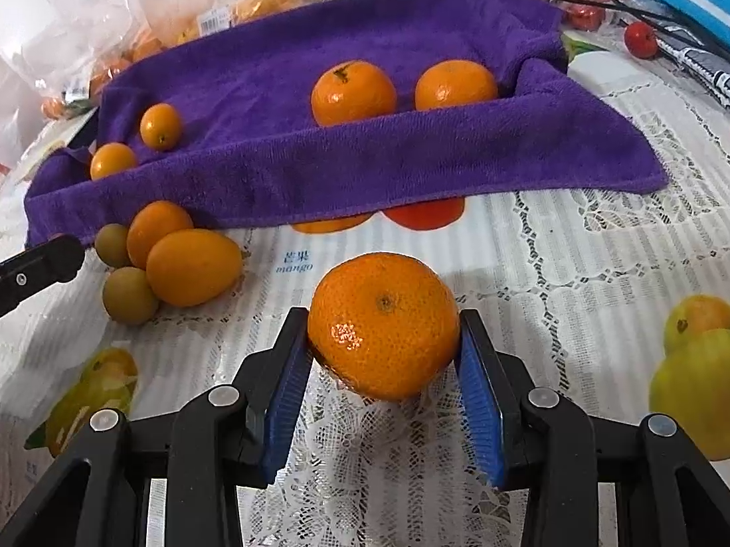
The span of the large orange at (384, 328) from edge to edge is four centimetres.
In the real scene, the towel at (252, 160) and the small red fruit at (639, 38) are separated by twenty-seven centimetres, point to point.
